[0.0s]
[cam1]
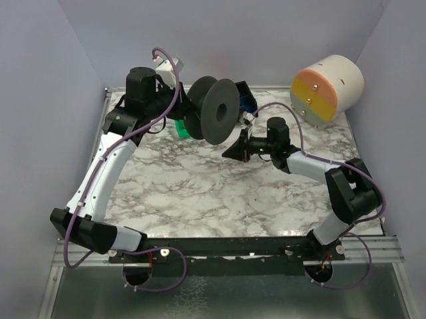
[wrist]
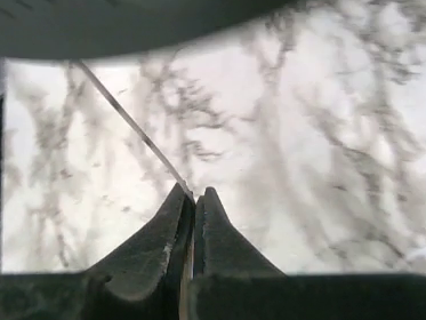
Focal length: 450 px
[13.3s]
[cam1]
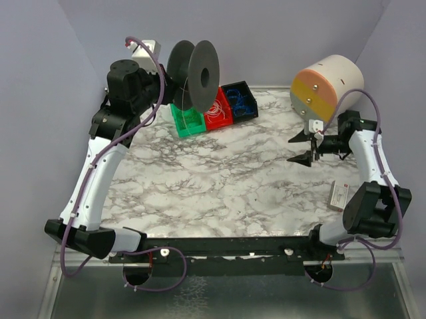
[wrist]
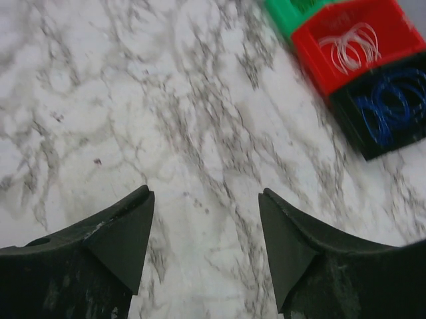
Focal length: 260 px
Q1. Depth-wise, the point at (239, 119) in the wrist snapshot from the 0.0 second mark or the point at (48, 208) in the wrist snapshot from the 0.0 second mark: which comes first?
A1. point at (239, 119) in the wrist snapshot from the 0.0 second mark

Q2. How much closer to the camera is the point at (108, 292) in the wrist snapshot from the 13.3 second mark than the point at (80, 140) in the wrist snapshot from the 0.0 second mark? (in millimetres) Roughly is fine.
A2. 316

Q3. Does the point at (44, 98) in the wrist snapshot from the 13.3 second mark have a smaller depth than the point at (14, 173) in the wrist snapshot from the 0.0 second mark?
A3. yes

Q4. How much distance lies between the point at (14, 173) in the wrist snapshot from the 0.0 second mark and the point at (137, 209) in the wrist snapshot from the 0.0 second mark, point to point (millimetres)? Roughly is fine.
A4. 159

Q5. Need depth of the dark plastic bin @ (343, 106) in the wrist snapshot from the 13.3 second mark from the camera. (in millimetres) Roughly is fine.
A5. 399

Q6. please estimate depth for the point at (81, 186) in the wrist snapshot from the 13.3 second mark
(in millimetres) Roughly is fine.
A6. 324

